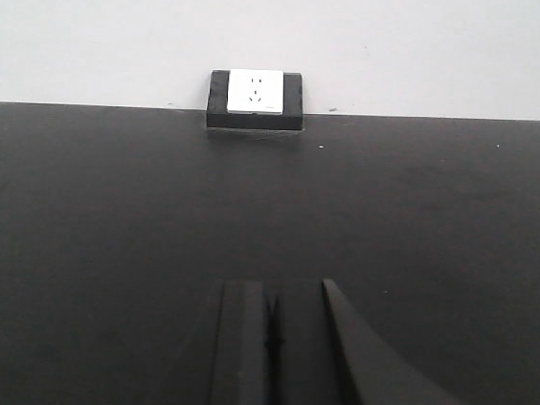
Which is at a greater distance from the camera, the point at (498, 399) or the point at (35, 212)? Reply in plain English.

The point at (35, 212), I'd say.

Give me the range from the camera to the point at (46, 15). Reply in plain English.

Around 732 millimeters.

Is it the case that the point at (398, 211) is closer to the camera than the point at (429, 143)?

yes

What is the depth value of the point at (244, 379)? Reply in plain English.

Somewhere near 81 millimeters.

